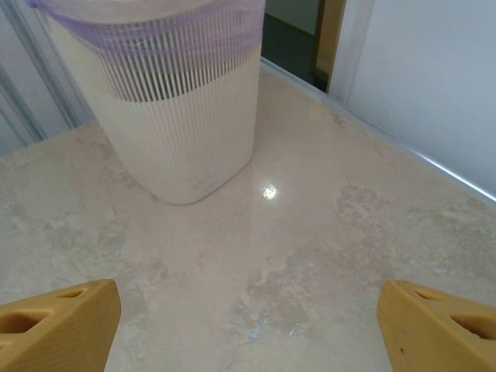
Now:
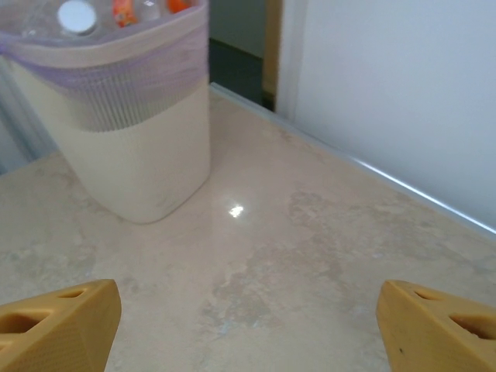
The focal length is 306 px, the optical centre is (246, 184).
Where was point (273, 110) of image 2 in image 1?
[326, 91]
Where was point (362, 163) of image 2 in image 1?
[427, 158]
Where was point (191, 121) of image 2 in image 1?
[239, 96]
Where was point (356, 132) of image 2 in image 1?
[423, 122]
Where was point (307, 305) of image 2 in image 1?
[352, 319]
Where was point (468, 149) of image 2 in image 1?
out of view
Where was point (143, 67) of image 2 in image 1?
[190, 28]
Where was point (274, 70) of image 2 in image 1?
[332, 45]
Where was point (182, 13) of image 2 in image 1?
out of view
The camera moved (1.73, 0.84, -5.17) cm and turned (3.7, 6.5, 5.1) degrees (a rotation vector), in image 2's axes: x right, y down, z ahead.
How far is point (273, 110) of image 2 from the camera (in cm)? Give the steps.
Match in image 1: (326, 91)
Lens distortion: small
With the camera's turn undone = (326, 91) rotated by (-3.7, -6.5, -5.1) degrees = (281, 109)
Parallax in x = 281 - 273 = 8 px, too small to triangulate
Depth by eye ≈ 86.1 cm
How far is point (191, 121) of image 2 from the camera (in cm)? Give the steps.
Match in image 1: (239, 96)
Lens distortion: small
With the camera's turn undone = (239, 96) rotated by (-3.7, -6.5, -5.1) degrees = (198, 119)
Parallax in x = 198 - 191 = 7 px, too small to triangulate
Depth by eye ≈ 44.3 cm
